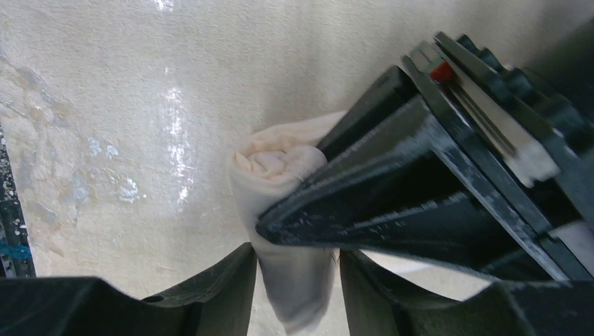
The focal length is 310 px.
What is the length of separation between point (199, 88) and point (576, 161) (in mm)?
134

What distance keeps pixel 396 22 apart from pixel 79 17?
137 millimetres

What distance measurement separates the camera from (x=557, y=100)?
0.222ft

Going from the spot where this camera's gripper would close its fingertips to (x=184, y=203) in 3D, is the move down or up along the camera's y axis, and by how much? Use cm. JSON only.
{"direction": "up", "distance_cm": 2.0}

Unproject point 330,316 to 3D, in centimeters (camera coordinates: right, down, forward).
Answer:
(1.7, 8.7, 18.4)

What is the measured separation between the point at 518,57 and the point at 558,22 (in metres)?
0.023

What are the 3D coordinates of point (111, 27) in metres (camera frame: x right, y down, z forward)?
(-0.082, -0.062, 0.129)

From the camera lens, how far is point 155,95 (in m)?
0.139

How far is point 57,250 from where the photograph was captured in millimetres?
158

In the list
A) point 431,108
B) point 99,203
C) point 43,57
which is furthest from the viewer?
point 99,203

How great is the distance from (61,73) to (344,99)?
12.8 centimetres

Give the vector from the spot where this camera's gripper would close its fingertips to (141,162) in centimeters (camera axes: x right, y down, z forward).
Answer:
(-7.6, -4.0, 0.1)

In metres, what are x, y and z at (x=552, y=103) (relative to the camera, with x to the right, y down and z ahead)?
(0.057, -0.015, 0.068)

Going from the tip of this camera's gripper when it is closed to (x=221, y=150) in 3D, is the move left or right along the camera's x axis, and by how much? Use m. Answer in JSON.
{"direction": "left", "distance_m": 0.037}

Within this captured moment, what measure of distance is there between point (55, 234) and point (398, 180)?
0.171 meters

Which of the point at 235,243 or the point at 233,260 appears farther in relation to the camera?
the point at 235,243

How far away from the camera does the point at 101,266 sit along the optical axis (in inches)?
6.38

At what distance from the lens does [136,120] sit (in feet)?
0.464

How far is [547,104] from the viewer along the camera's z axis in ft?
0.227

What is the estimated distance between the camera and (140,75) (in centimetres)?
13.6

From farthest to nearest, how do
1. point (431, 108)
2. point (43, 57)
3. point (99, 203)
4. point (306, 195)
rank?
1. point (99, 203)
2. point (43, 57)
3. point (306, 195)
4. point (431, 108)

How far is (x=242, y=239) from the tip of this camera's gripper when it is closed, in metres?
0.035

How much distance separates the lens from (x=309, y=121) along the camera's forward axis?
0.146 m

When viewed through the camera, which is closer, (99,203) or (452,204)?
(452,204)

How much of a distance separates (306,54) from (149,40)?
2.72 inches

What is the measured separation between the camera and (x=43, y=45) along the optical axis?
0.425ft
